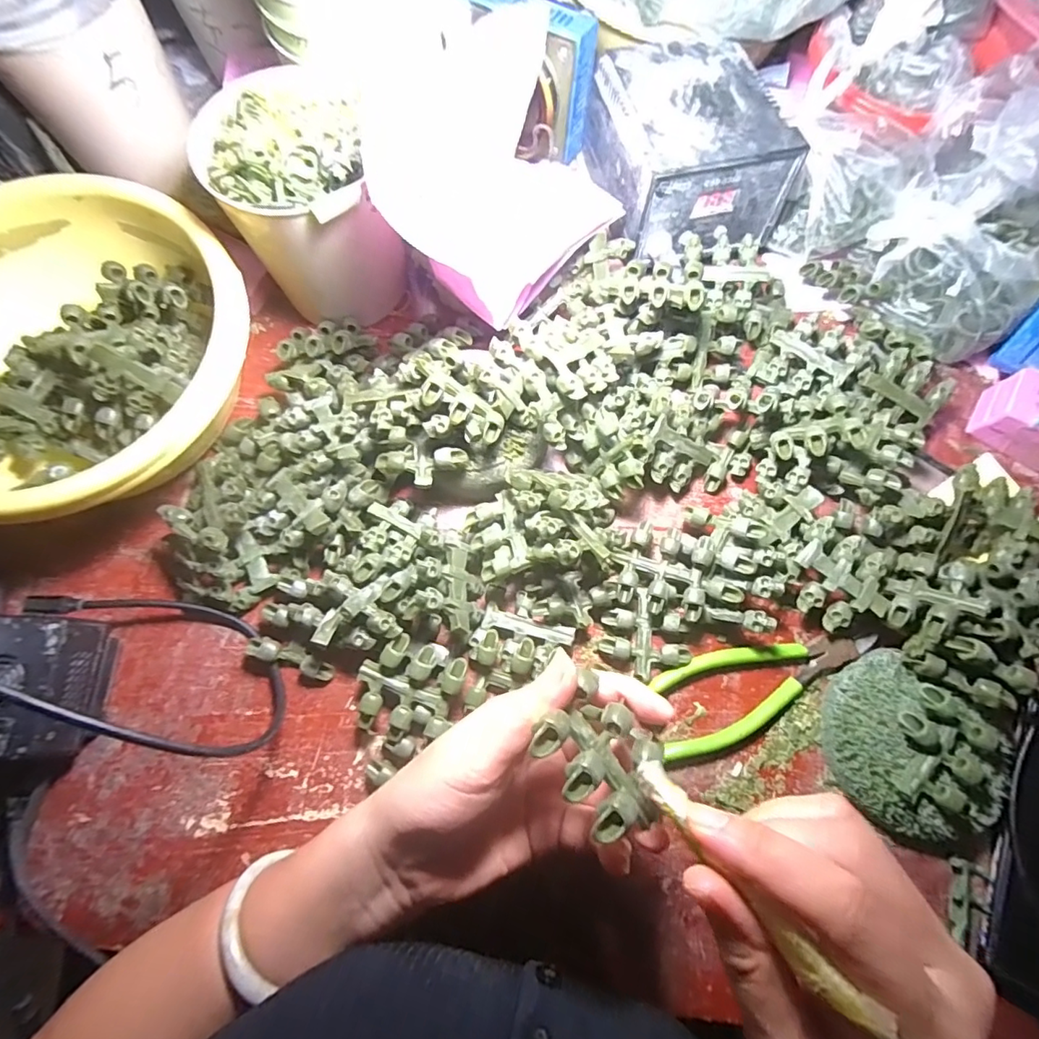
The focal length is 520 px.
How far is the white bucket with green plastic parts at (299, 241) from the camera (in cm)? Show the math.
Edge pixels: (233, 80), (375, 324)
Real span ~ 19.4 cm
Apparent span = sqrt((375 - 233)**2 + (324 - 80)**2) = 282 px
Depth = focal length * real span / apparent span = 520 * 19.4 / 282 = 35.8 cm
